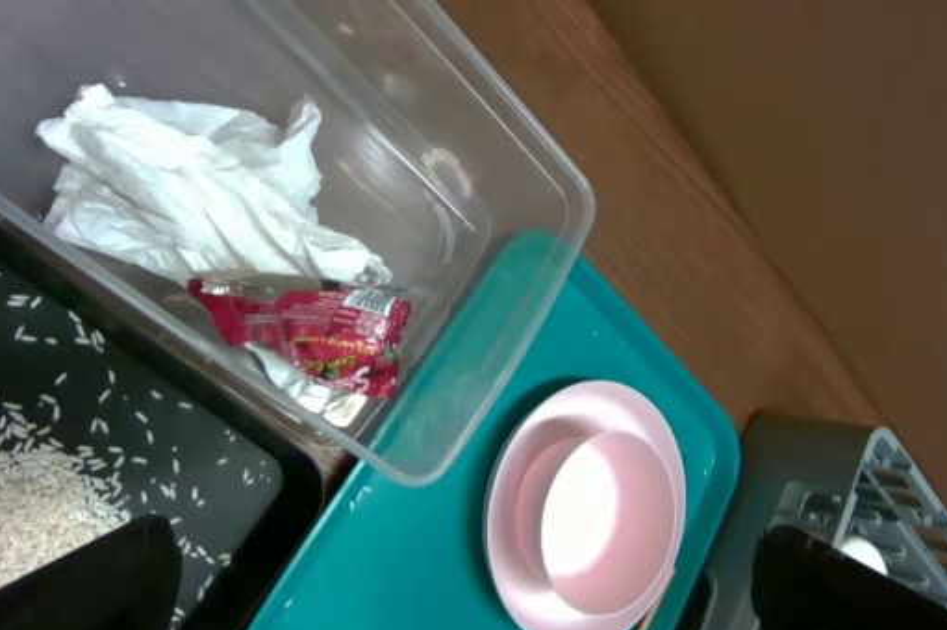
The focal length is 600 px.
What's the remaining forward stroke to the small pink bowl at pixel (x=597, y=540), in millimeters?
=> Roughly 262 millimeters.
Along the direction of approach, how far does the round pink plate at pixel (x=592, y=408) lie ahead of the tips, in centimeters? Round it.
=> Around 30 centimeters forward.
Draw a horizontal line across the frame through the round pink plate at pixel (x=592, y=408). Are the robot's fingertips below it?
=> Yes.
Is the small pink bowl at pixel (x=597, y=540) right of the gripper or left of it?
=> Right.
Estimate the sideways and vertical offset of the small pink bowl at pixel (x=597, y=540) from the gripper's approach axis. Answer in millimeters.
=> Move the gripper 94 millimeters right and 259 millimeters down.
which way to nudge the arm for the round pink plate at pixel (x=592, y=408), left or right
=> Right, I think.
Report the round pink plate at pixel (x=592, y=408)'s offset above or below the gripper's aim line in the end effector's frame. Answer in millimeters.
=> It's 166 millimeters down in the gripper's frame.
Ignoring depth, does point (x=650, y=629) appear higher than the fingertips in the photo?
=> No.
